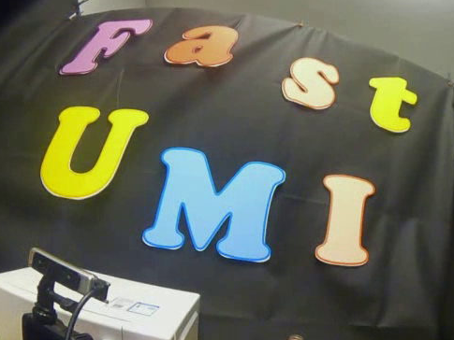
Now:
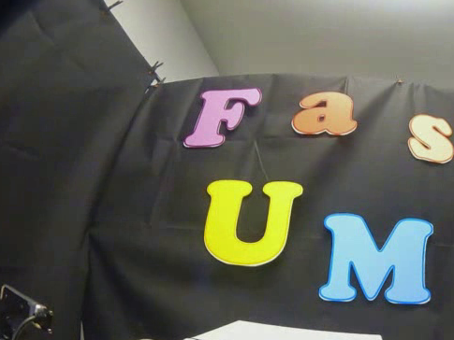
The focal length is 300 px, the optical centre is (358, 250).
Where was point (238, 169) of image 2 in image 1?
[95, 96]
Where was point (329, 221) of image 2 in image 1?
[168, 155]
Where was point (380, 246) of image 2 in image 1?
[219, 188]
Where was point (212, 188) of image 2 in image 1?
[64, 114]
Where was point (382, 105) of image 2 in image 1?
[270, 43]
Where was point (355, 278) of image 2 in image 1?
[184, 223]
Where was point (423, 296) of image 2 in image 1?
[262, 253]
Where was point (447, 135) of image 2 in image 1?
[332, 83]
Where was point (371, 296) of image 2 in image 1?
[200, 246]
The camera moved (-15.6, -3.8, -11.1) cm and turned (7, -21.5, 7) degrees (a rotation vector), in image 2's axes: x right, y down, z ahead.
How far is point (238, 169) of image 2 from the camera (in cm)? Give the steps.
Match in image 1: (95, 96)
Lens distortion: too large to triangulate
Estimated depth ≈ 90.7 cm
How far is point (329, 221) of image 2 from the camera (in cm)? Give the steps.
Match in image 1: (168, 155)
Lens distortion: too large to triangulate
Estimated depth ≈ 90.4 cm
